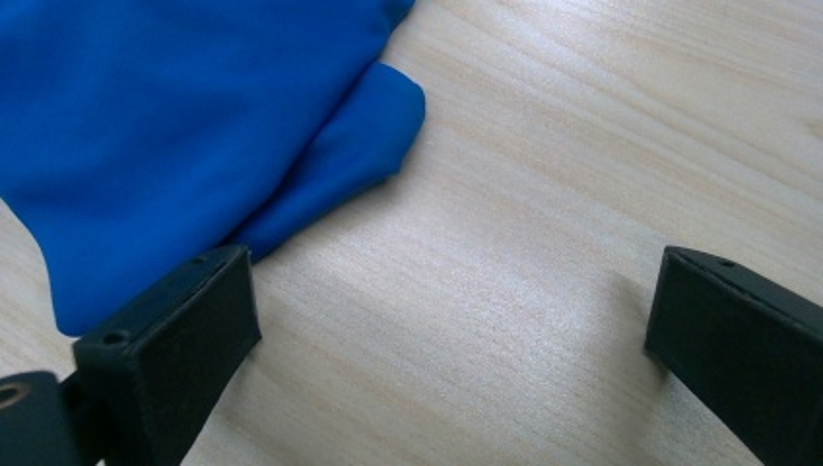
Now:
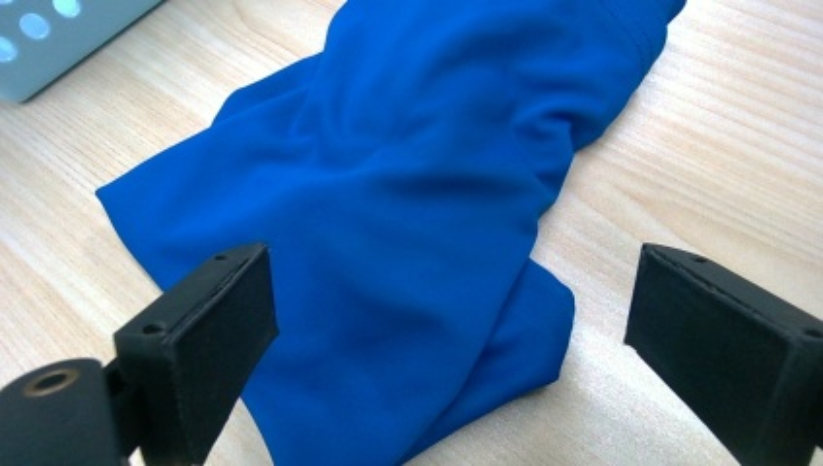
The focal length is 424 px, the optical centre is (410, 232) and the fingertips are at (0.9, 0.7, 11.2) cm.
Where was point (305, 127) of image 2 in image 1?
out of view
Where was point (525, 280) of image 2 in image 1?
[365, 79]
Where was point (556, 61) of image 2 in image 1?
out of view
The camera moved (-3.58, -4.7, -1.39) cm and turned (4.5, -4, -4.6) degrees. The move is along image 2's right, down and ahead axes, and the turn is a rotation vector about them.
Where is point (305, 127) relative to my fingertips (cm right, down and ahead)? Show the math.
In image 1: out of view, so can't triangulate
Depth ~ 15.0 cm
Right of the camera = (x - centre x) * depth / focal length = (305 - 410) * 15.0 / 424 = -3.7 cm
Down from the camera = (y - centre y) * depth / focal length = (127 - 232) * 15.0 / 424 = -3.7 cm
From the fingertips = (right, down, depth) - fingertips = (-3.7, -3.7, 15.0) - (0.9, 0.7, 11.2) = (-4.6, -4.4, 3.8) cm
Between the fingers? no
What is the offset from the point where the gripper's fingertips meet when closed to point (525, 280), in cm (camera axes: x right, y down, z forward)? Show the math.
In image 1: (365, 79)
Lens distortion: small
With the camera's turn undone = (365, 79) rotated by (-4.5, 4, 4.6) degrees = (406, 114)
Disparity in y = 114 - 280 = -166 px
Pixels from centre = 114 - 232 = -118 px
Depth = (focal length * move down - pixels from centre * move ahead) / disparity = (424 * (-4.7) - (-118) * (-1.39)) / (-166) = (-1992.8 - 164.02) / (-166) = -2156.82 / (-166) = 13.0 cm
Right of the camera = (x - centre x) * depth / focal length = (525 - 410) * 13.0 / 424 = 3.5 cm
Down from the camera = (y - centre y) * depth / focal length = (280 - 232) * 13.0 / 424 = 1.5 cm
From the fingertips = (right, down, depth) - fingertips = (3.5, 1.5, 13.0) - (0.9, 0.7, 11.2) = (2.6, 0.8, 1.8) cm
Between the fingers? maybe
